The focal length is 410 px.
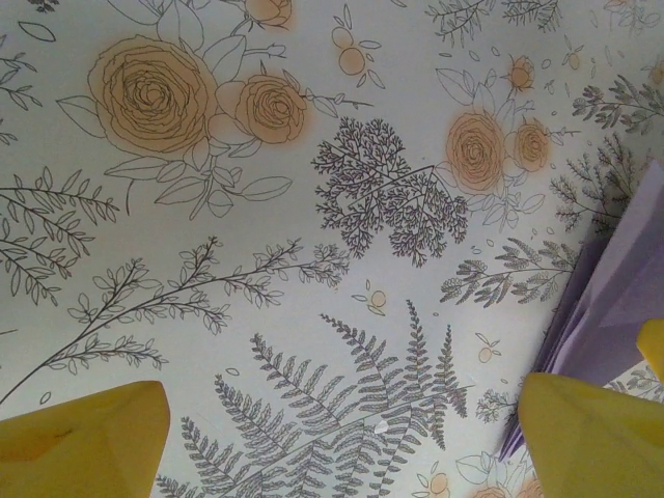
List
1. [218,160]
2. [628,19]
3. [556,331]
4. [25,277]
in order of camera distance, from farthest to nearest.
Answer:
[628,19], [556,331], [218,160], [25,277]

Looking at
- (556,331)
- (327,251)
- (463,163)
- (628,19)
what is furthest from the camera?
(628,19)

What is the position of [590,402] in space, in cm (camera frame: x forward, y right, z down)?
(7.4, 4.8, 2.8)

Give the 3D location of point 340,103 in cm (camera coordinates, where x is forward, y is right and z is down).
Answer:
(16.9, 0.2, -6.1)

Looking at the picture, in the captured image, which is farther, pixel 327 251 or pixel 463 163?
pixel 463 163

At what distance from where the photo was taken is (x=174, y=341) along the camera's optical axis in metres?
0.142

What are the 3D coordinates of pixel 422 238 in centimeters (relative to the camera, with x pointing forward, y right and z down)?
(18.9, 4.1, -0.5)

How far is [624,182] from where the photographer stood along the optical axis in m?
0.261

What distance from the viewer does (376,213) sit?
17.7 centimetres

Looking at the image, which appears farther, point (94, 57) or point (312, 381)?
point (312, 381)

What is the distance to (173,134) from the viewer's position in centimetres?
14.0

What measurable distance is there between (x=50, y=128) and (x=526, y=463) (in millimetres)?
271

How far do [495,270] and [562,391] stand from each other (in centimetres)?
13.8

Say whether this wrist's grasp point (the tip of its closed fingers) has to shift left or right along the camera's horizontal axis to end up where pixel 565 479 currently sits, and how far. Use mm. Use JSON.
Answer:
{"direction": "right", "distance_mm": 42}

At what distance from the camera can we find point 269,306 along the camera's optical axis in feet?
0.515

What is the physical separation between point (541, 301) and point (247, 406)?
0.170 metres

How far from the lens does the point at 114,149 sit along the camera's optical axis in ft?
0.433

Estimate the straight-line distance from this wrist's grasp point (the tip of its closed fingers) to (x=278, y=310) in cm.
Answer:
7.0

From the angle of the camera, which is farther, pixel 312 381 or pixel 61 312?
pixel 312 381

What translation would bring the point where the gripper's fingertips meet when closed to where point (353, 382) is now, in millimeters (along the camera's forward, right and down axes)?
(80, 6, 23)

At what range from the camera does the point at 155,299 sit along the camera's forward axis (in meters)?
0.139

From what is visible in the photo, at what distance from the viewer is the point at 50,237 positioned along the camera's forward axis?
0.410ft

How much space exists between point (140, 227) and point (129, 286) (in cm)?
2.0

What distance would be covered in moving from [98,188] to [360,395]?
0.130m

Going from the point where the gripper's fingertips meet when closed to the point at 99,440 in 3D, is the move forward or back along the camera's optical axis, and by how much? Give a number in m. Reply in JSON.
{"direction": "back", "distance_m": 0.024}

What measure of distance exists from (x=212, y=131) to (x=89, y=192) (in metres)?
0.045

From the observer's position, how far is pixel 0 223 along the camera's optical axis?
0.392 ft
